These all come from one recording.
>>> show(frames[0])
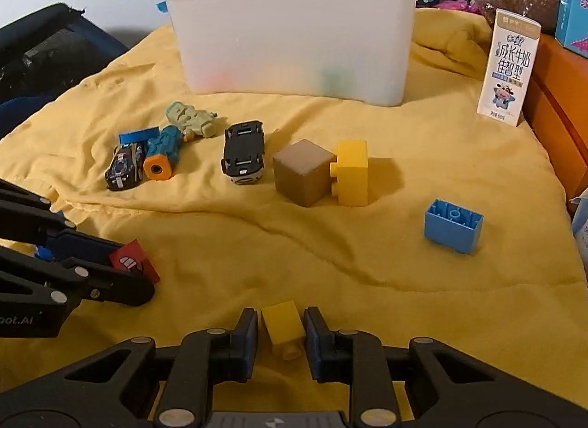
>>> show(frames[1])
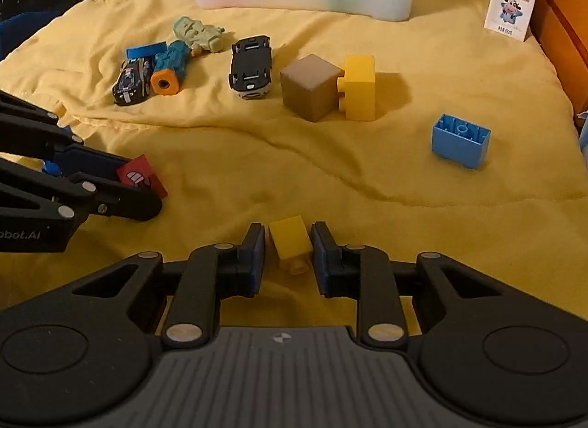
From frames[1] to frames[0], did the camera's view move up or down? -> up
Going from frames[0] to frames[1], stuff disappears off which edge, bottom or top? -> top
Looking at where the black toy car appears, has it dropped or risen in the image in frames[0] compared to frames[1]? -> dropped
